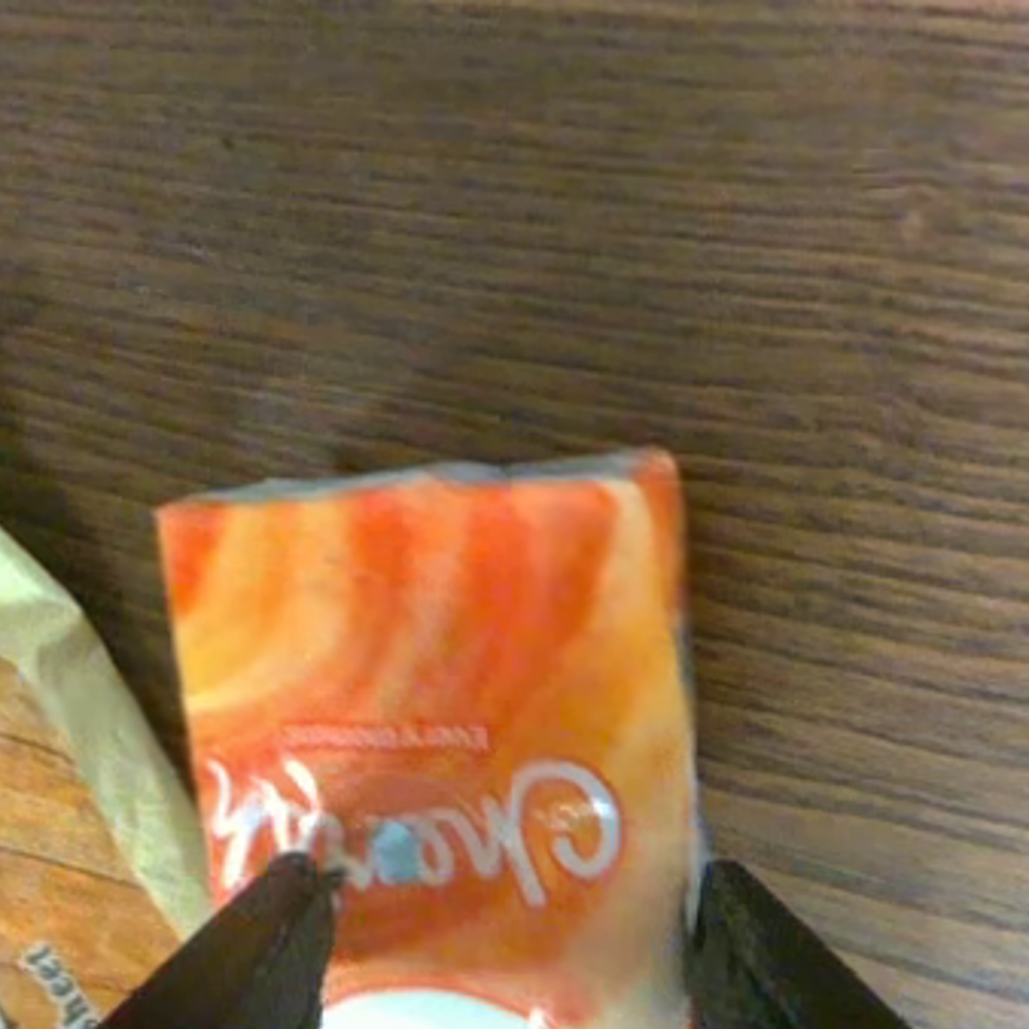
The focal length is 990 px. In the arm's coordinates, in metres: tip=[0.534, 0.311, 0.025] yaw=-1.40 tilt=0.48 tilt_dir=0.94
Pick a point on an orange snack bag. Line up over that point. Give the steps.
Orange snack bag: pixel (427, 613)
Going straight down, the gripper lands at: (500, 906)
Offset right in the picture ≈ -0.006 m
Offset up in the picture ≈ 0.028 m
Picture right, in the arm's axes = (cos(yaw), sin(yaw)) = (cos(-1.40), sin(-1.40)) = (0.170, -0.985)
Picture up, in the arm's axes = (-sin(yaw), cos(yaw)) = (0.985, 0.170)
Move = offset right · picture right + offset up · picture up = -0.006 · (0.170, -0.985) + 0.028 · (0.985, 0.170) = (0.027, 0.011) m
New position = tip + move = (0.534, 0.311) + (0.027, 0.011) = (0.561, 0.322) m
Distance to move = √(0.027² + 0.011²) = 0.029 m
Lined up before moving (within 0.02 m)? 0.029 ≥ 0.02, so no
